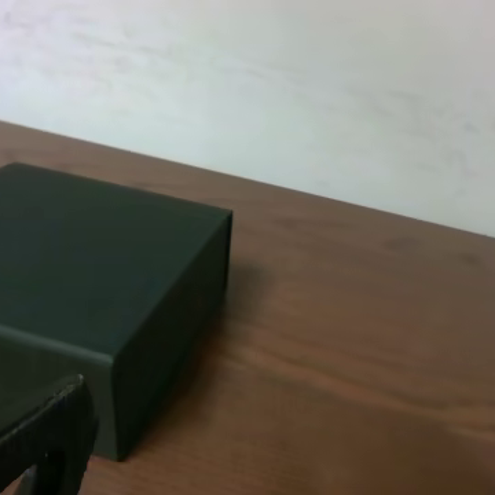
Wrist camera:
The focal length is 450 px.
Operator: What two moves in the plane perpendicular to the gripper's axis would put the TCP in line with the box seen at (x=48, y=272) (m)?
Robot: Left 0.151 m, then down 0.052 m.
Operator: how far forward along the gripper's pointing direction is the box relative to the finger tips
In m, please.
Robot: Around 0.159 m.
